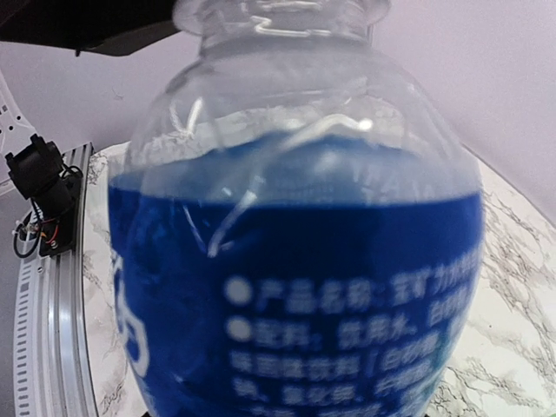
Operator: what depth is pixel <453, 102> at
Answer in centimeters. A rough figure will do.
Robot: Looks like 53 centimeters.
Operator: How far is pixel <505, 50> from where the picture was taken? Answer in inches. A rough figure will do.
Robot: About 14 inches from the camera.
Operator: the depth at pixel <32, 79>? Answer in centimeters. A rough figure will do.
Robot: About 46 centimeters from the camera.
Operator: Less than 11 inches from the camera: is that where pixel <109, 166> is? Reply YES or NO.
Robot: NO.
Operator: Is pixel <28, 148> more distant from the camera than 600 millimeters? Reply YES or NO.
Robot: NO.
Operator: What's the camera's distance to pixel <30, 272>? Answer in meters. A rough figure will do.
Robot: It's roughly 0.35 meters from the lens.
